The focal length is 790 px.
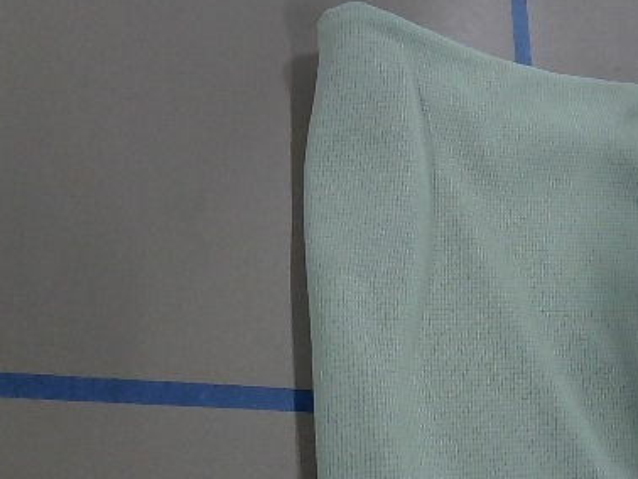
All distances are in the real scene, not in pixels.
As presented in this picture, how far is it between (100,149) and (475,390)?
20.4 cm

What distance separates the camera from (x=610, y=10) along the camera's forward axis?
0.47 metres

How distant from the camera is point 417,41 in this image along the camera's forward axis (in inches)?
16.29

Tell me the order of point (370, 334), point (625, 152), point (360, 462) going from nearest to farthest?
1. point (360, 462)
2. point (370, 334)
3. point (625, 152)

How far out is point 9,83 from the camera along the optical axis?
365mm

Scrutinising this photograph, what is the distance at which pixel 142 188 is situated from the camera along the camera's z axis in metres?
0.36

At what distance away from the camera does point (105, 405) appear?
0.32m

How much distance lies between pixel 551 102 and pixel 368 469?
22.9cm

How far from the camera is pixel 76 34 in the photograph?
38.1cm

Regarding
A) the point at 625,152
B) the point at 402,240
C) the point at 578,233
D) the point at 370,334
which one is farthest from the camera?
the point at 625,152

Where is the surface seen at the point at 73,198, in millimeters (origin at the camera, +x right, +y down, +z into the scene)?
(-107, -18, 352)

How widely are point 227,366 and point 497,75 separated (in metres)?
0.22

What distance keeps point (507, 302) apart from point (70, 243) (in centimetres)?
20.5

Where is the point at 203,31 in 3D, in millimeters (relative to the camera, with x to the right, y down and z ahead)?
(-57, -104, 398)

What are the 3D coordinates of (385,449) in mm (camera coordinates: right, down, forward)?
(29, 91, 338)

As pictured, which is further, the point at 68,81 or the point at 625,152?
the point at 625,152

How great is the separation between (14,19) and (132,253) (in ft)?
0.42

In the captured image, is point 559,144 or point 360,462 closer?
point 360,462

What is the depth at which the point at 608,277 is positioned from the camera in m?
0.40

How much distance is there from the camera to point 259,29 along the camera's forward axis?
407mm

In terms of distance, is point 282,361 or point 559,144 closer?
point 282,361

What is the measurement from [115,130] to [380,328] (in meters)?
0.15

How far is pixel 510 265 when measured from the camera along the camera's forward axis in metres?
0.39
